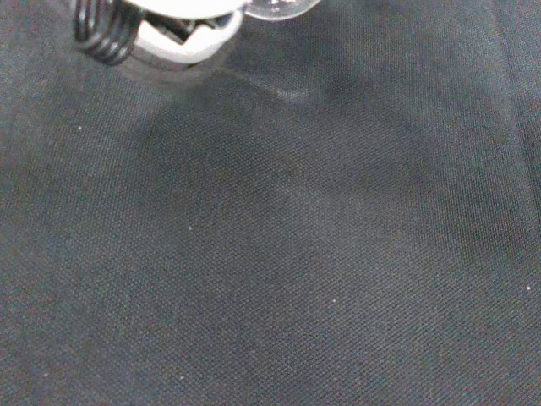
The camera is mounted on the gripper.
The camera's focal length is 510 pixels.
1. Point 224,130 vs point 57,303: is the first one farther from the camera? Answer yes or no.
Yes
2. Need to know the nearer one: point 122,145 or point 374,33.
point 122,145
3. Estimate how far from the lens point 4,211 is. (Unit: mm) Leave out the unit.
123
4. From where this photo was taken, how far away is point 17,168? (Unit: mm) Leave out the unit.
128
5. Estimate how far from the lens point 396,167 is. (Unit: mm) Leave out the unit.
147
